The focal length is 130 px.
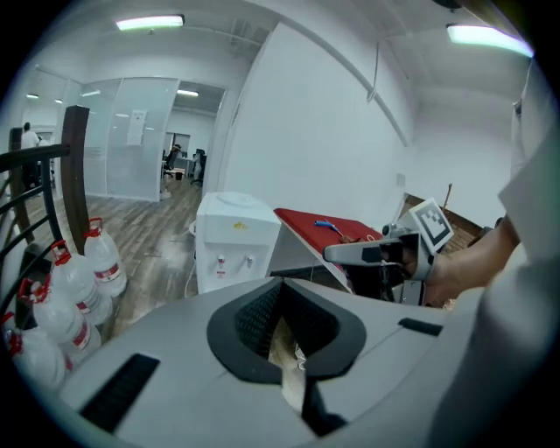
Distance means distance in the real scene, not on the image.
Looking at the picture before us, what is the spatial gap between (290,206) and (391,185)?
5.950 feet

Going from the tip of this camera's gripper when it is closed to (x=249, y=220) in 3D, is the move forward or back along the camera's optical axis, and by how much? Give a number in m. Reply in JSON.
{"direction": "forward", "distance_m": 0.319}

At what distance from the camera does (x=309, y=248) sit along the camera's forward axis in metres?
0.671

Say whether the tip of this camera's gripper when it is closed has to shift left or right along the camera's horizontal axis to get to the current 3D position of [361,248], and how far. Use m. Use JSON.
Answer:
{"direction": "right", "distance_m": 0.094}

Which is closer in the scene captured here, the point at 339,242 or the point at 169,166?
the point at 339,242

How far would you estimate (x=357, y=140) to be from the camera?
3.401 feet

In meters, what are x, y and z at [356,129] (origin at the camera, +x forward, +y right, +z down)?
(0.983, 0.718, -0.875)

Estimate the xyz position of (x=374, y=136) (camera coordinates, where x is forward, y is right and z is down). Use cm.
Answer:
(110.7, 102.6, -94.3)

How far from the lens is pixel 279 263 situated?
126.1 centimetres

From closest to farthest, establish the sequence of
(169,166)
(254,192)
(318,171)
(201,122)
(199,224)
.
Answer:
(199,224)
(254,192)
(318,171)
(169,166)
(201,122)

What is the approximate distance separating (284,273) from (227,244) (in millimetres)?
1061

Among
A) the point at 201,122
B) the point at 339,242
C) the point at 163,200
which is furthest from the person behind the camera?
the point at 201,122

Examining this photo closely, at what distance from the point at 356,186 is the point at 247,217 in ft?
4.328

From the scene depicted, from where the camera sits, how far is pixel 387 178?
151.7cm

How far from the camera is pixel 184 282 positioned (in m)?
0.941

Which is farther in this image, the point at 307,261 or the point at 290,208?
the point at 307,261

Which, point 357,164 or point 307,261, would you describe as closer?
point 357,164

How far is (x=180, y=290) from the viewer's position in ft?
2.812

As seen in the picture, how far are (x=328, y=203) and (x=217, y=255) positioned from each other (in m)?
1.055

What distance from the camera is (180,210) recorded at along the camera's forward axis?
2.094 m

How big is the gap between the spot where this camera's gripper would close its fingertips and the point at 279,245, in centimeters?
103.4

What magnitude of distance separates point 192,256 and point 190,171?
451.5 centimetres

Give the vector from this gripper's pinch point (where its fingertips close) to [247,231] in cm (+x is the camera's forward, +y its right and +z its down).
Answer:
(33.3, -11.8, -2.6)

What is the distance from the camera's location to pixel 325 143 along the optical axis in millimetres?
923

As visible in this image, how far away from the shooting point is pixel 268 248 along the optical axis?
51.4 centimetres

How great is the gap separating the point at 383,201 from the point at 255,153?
1.970 metres

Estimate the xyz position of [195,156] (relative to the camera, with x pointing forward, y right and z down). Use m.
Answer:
(3.629, -2.734, -2.200)
